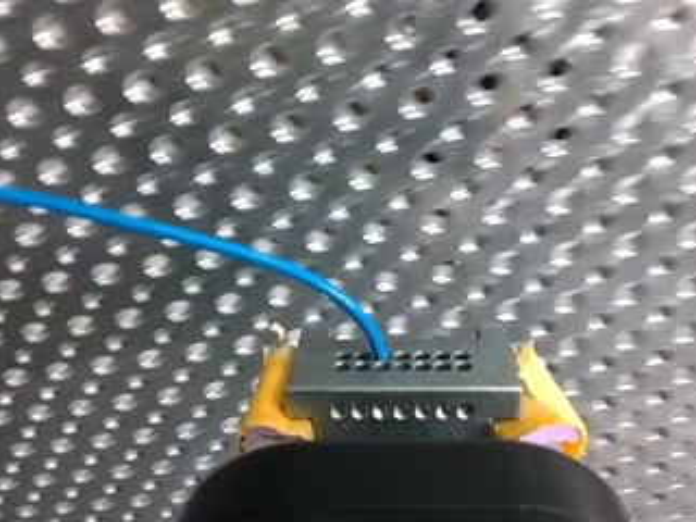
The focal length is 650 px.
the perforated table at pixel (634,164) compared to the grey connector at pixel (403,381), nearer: grey connector
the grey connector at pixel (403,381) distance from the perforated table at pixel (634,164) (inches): 5
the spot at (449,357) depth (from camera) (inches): 5
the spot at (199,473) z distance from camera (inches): 12
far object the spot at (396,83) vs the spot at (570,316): spot at (570,316)
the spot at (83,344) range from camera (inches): 10
